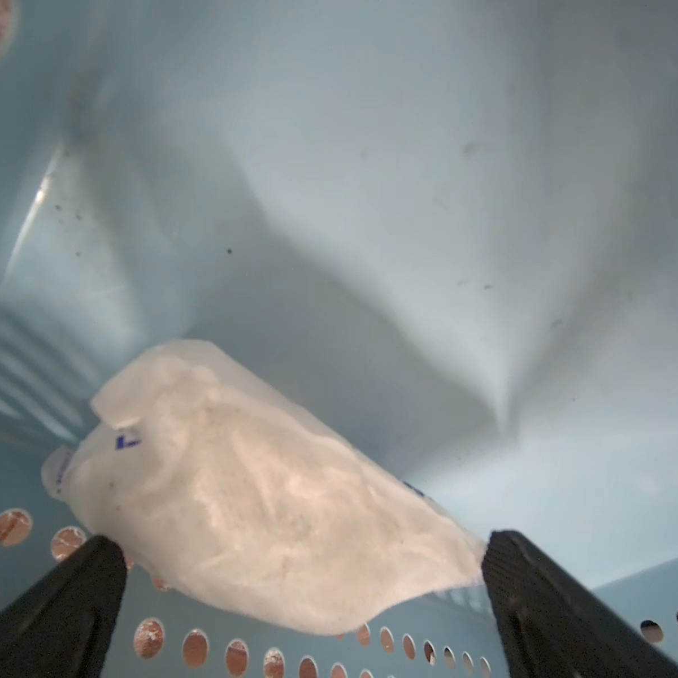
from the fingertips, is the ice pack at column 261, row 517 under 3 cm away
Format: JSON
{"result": true}

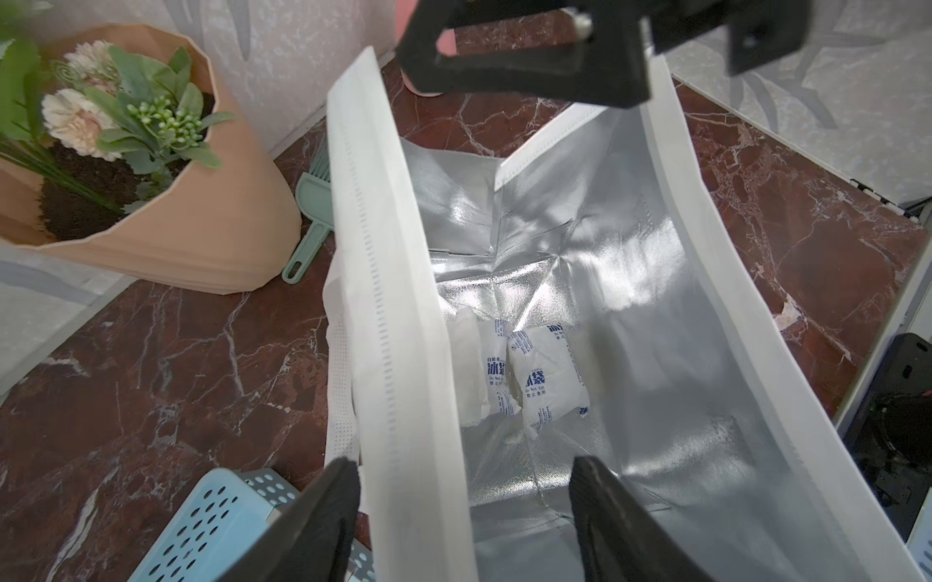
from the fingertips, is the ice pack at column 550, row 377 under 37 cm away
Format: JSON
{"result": true}

